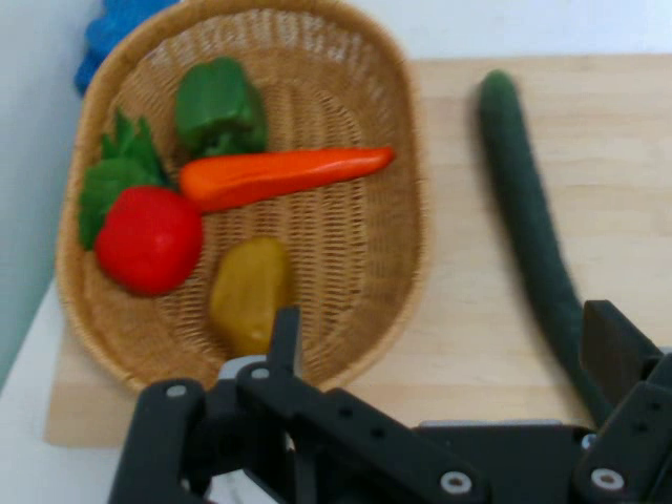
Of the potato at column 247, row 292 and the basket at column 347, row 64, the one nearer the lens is the potato.
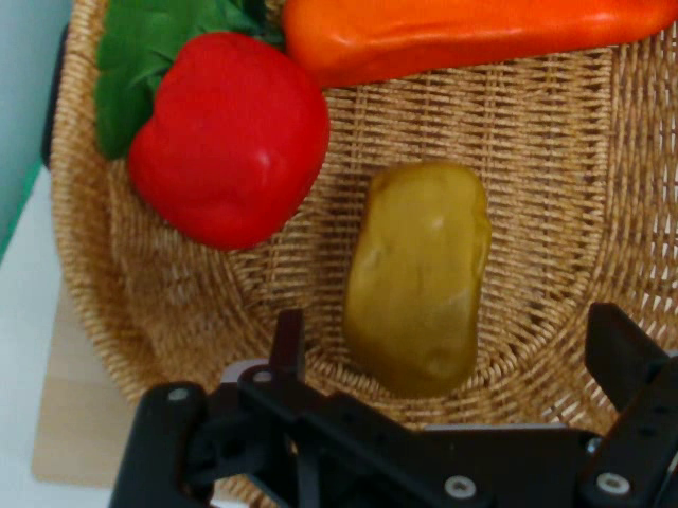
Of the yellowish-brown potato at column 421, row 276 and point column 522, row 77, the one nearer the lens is the yellowish-brown potato at column 421, row 276.
